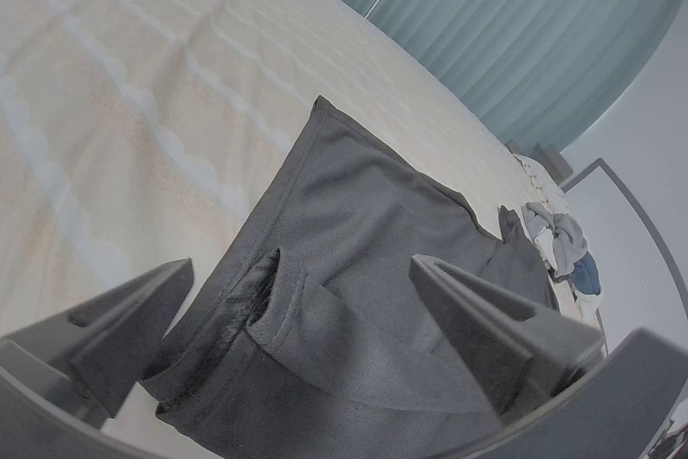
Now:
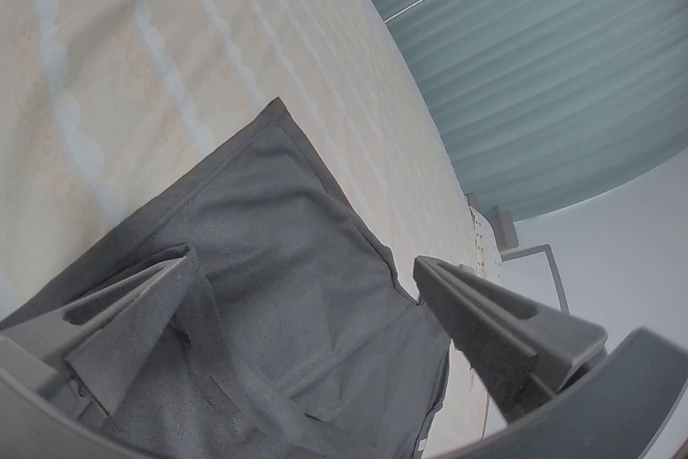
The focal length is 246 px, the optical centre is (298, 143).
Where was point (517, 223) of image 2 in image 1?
[563, 151]
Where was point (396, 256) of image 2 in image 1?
[469, 200]
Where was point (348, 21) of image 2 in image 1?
[337, 26]
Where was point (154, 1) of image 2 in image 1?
[195, 50]
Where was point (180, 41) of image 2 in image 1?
[229, 73]
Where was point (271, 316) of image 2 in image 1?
[393, 266]
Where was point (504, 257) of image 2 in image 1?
[564, 188]
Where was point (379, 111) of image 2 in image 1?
[398, 90]
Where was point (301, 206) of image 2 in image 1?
[375, 174]
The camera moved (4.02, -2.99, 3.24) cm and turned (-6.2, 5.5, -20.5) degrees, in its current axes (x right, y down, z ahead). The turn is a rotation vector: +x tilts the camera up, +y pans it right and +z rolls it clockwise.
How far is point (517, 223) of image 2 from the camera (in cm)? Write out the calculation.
Match in image 1: (563, 151)
Lens distortion: too large to triangulate
Depth by eye: about 144.2 cm
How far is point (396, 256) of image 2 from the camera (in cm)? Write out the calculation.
Match in image 1: (469, 200)
Lens distortion: too large to triangulate
Depth by eye: about 33.1 cm
